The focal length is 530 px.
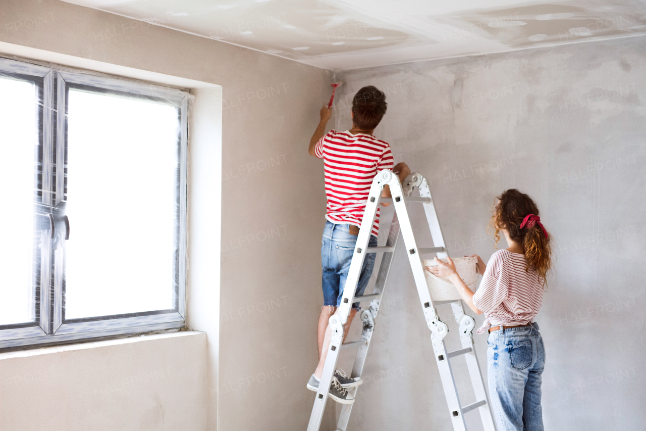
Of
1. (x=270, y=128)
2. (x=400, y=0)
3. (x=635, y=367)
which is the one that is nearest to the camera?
(x=400, y=0)

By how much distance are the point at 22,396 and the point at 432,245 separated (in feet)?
7.19

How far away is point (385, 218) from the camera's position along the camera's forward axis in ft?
11.1

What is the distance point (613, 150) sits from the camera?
264 cm

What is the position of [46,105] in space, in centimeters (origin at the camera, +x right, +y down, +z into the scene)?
(-128, -50, 245)

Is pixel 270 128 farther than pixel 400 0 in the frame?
Yes

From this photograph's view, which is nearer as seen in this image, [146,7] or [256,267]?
[146,7]

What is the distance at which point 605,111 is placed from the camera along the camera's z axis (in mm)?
2664

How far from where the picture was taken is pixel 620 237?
2.63 meters

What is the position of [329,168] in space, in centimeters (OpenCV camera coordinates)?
(3, -25, 280)

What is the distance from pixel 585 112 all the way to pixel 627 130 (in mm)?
216

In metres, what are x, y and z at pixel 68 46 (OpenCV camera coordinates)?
(-1.10, -0.73, 2.30)

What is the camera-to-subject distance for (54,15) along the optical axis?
225 centimetres

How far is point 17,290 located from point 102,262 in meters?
0.40

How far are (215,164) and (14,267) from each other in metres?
1.06

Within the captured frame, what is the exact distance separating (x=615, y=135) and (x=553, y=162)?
0.31 metres

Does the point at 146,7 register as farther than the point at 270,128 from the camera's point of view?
No

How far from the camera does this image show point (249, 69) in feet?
9.73

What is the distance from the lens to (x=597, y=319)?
2.68 metres

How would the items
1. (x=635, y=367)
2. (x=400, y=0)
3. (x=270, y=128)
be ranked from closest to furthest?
(x=400, y=0) < (x=635, y=367) < (x=270, y=128)

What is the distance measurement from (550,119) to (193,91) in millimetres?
1941

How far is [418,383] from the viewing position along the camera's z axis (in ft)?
10.5

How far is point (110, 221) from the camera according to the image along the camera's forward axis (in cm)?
270
